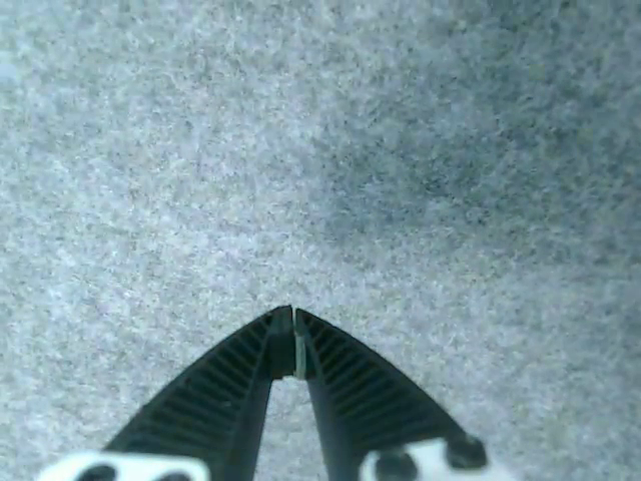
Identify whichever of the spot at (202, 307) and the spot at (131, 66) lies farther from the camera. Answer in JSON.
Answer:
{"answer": "spot at (202, 307)"}
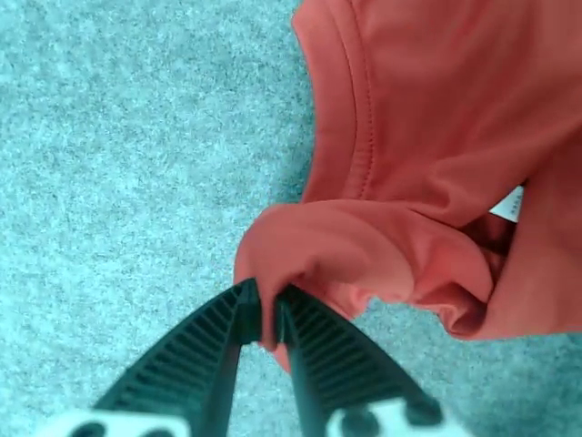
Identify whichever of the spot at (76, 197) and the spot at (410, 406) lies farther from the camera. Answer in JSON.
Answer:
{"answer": "spot at (76, 197)"}
